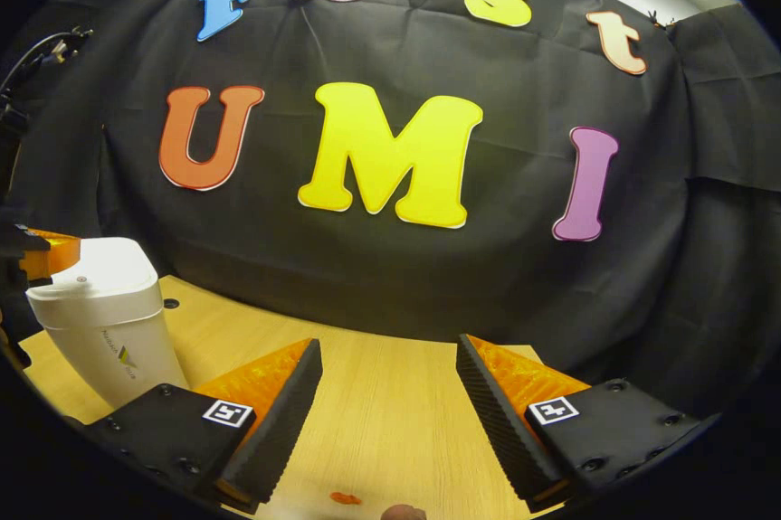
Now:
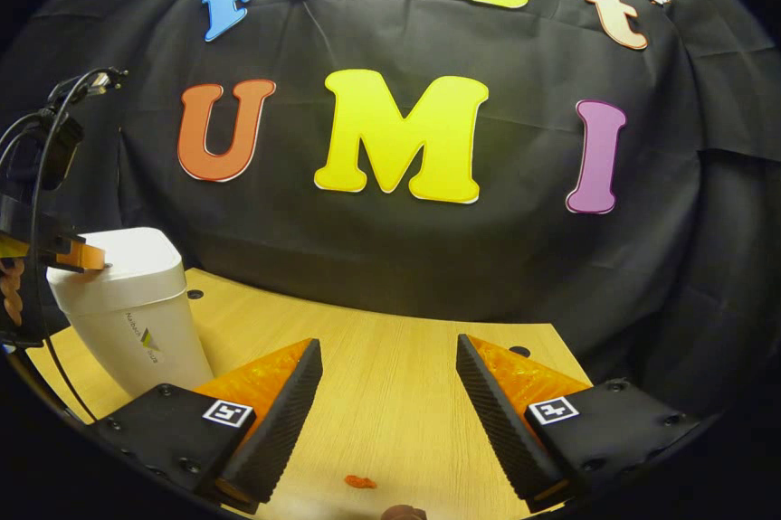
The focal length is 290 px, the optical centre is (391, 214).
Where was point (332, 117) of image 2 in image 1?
[320, 131]
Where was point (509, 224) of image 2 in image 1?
[494, 249]
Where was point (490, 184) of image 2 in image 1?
[478, 209]
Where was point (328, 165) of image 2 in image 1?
[314, 181]
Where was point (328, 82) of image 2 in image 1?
[318, 94]
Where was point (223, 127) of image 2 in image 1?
[207, 134]
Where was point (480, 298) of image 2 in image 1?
[460, 320]
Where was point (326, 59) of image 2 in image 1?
[319, 69]
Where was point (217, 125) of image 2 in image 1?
[201, 131]
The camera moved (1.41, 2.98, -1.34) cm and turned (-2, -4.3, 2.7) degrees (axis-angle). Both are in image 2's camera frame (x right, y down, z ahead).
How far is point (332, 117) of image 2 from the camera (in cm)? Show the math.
In image 1: (320, 131)
Lens distortion: too large to triangulate
Estimated depth: about 61.8 cm
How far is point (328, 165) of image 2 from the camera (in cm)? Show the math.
In image 1: (314, 181)
Lens distortion: too large to triangulate
Estimated depth: about 63.6 cm
